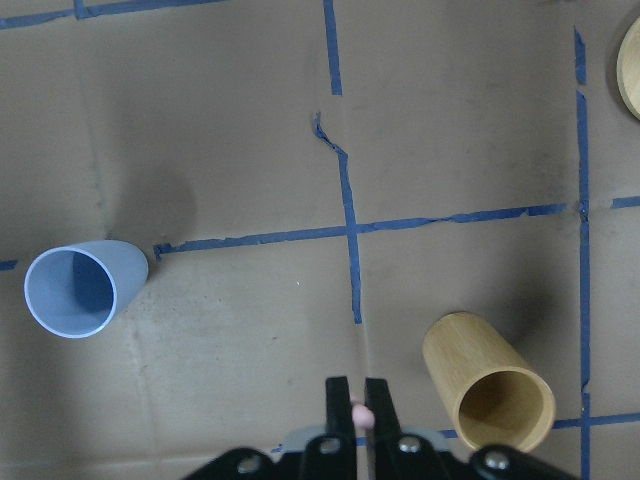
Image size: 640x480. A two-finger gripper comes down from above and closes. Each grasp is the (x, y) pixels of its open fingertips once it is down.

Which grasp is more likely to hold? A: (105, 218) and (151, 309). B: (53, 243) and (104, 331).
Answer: B

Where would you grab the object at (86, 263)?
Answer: [[60, 240], [113, 327]]

